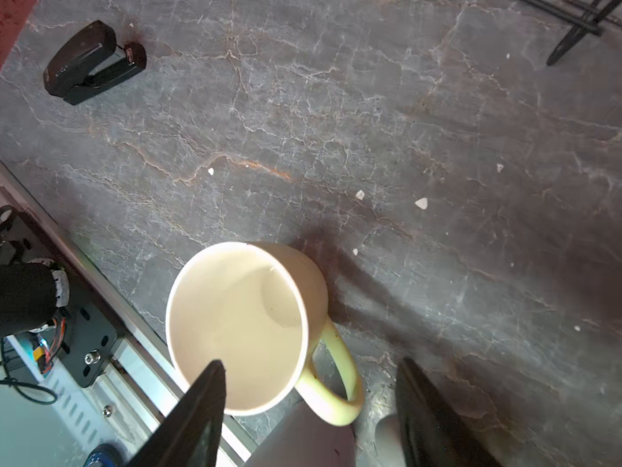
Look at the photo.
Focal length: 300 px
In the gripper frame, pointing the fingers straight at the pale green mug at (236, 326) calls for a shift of 5.1 cm to the left and 7.3 cm down.
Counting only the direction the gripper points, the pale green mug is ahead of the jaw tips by 9.0 cm.
